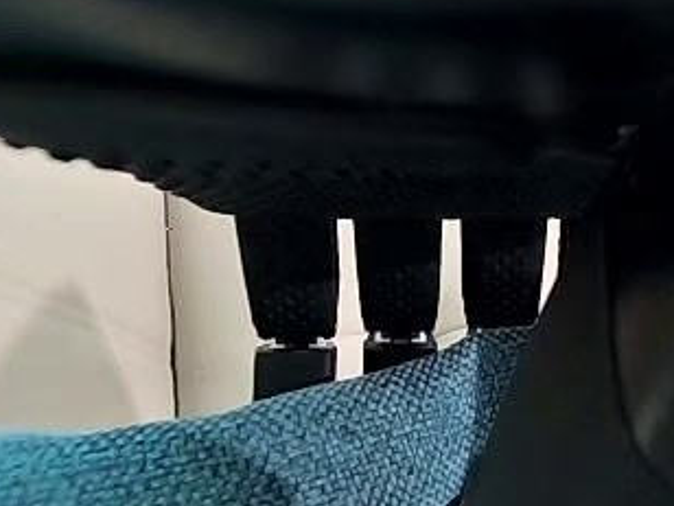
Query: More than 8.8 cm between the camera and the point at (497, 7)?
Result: No
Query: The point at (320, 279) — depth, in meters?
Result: Roughly 0.146 m
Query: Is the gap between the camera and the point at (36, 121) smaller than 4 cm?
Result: No
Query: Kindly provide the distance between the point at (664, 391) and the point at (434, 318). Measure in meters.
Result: Roughly 0.082 m
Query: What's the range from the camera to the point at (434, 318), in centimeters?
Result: Roughly 14.6 cm
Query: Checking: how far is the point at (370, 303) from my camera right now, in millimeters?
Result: Roughly 142 mm
